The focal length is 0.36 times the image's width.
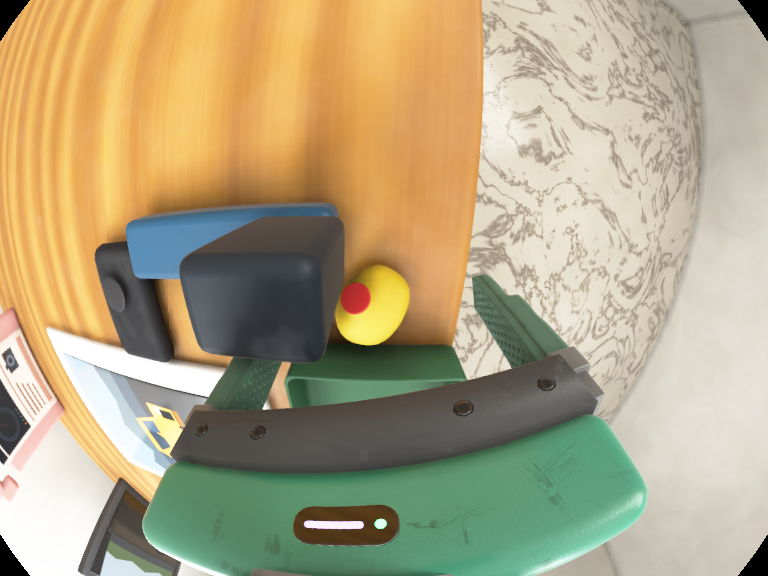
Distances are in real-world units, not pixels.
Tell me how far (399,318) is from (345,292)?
0.042 metres

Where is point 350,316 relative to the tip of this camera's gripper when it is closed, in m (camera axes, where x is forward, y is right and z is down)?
(0.026, -0.017, 0.005)

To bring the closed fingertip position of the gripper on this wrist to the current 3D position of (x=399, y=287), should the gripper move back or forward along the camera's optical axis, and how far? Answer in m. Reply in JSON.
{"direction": "forward", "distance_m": 0.034}

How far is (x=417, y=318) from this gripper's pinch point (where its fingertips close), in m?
0.079

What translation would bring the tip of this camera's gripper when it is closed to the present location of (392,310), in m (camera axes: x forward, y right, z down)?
(0.030, 0.010, 0.001)

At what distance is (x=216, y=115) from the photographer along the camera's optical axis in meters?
0.150

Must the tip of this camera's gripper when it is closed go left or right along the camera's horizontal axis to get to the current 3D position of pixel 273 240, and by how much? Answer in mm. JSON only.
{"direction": "left", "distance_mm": 36}

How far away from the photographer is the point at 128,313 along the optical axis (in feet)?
0.604

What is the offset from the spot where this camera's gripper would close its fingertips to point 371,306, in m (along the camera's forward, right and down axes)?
(0.024, -0.003, -0.002)

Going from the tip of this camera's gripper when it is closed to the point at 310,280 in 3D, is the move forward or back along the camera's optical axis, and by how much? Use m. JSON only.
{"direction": "back", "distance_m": 0.072}

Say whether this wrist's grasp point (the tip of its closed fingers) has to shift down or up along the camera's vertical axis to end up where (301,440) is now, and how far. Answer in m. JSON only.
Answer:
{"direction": "down", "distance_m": 0.021}

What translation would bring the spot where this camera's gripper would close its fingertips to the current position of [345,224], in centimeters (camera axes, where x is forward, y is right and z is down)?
(3.9, -2.3, -5.9)

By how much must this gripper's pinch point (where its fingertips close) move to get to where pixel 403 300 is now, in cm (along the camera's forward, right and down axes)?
(3.3, 1.8, -0.5)

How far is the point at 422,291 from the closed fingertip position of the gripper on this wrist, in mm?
72

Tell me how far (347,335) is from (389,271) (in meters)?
0.053

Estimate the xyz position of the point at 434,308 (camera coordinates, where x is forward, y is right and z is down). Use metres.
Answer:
(0.221, 0.041, 0.017)

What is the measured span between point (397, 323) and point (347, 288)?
0.144 ft

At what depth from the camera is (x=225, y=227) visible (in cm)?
15.2

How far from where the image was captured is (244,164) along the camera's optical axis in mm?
168

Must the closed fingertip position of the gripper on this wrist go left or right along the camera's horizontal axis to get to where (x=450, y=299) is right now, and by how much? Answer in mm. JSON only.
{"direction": "right", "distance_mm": 58}
